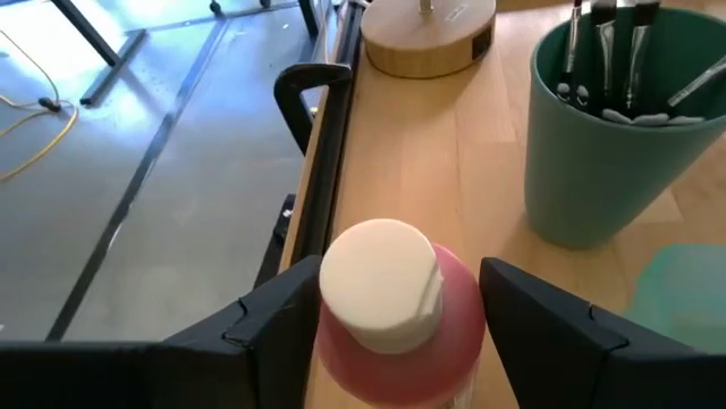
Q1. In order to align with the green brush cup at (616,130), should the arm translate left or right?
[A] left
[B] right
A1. B

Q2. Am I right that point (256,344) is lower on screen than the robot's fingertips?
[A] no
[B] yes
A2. B

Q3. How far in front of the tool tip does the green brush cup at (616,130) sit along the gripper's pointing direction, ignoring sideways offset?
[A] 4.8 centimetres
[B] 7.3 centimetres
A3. A

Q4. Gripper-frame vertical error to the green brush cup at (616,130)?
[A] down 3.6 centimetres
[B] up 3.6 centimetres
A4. B

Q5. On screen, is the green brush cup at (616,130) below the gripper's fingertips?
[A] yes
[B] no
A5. B

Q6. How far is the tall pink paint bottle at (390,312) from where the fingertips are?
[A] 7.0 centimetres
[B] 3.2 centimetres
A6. B

